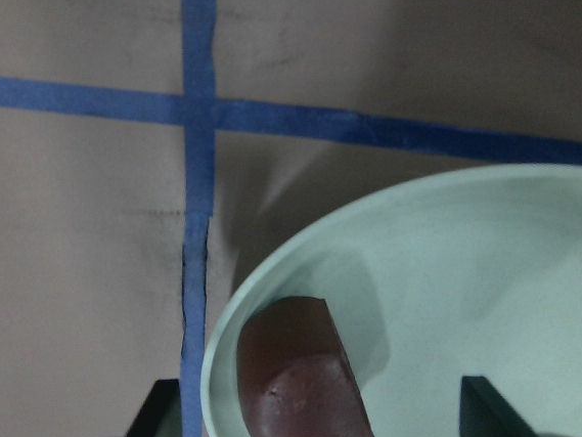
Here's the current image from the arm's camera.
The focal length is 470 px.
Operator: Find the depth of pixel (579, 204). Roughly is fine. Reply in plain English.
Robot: Roughly 142 millimetres.
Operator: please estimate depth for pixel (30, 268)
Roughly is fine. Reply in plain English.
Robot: 183 millimetres, roughly.
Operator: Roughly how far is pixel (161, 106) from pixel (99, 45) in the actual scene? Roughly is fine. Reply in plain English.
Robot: I'd say 24 millimetres.
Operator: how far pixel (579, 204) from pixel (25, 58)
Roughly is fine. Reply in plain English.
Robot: Looks like 172 millimetres.
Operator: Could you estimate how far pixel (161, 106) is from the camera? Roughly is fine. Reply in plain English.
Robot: Looks like 147 millimetres.
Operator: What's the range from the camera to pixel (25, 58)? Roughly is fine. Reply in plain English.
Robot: I'd say 142 millimetres.
